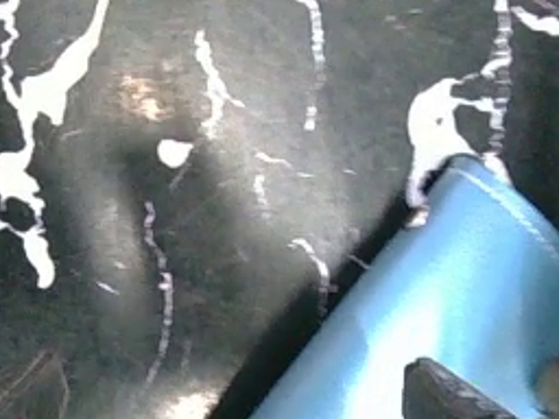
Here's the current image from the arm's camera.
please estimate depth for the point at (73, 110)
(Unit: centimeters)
Roughly 15.9 centimeters.
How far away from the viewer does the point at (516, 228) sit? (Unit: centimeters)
17.5 centimeters.
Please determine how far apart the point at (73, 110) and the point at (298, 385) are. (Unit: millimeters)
70 millimeters or so.
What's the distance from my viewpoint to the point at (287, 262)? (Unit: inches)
Roughly 6.9 inches from the viewpoint.
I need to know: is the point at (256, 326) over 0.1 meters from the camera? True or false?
True.
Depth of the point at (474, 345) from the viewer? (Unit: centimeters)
Approximately 17.7 centimeters.
